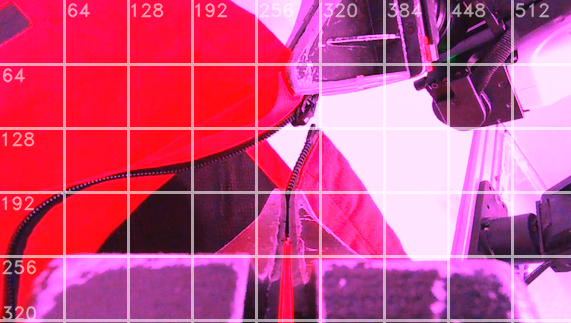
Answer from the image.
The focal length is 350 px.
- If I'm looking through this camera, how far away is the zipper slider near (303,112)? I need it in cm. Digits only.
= 16.7
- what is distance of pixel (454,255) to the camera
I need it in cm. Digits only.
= 43.0
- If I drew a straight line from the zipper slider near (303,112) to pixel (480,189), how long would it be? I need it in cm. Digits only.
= 45.9
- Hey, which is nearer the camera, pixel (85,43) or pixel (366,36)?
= pixel (366,36)
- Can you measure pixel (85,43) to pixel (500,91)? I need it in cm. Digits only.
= 30.6
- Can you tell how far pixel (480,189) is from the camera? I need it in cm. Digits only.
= 51.7
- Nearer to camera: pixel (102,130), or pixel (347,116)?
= pixel (102,130)
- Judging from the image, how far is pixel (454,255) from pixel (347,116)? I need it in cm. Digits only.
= 22.7
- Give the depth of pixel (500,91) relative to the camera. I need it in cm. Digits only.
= 27.0
